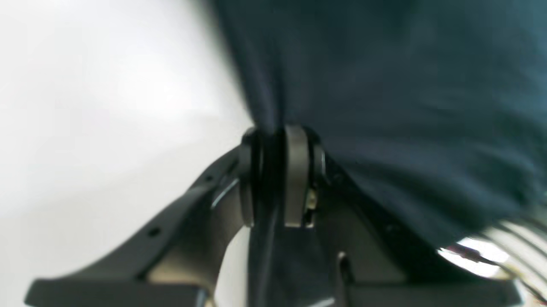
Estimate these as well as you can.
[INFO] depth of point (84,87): 4 inches
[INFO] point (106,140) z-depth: 4 inches
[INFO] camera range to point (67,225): 5 inches
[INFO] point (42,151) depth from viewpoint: 4 inches
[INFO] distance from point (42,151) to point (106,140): 1 inch
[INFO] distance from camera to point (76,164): 4 inches
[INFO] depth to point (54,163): 4 inches
